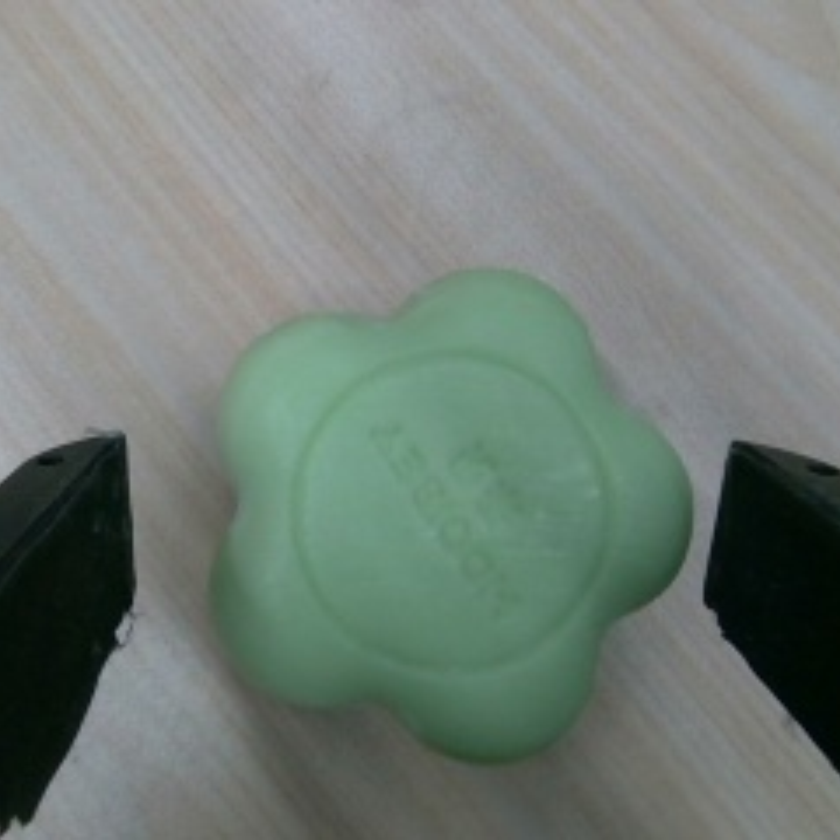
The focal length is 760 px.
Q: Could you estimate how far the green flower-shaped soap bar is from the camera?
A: 3.7 inches
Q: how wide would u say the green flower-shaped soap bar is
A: 2.3 inches
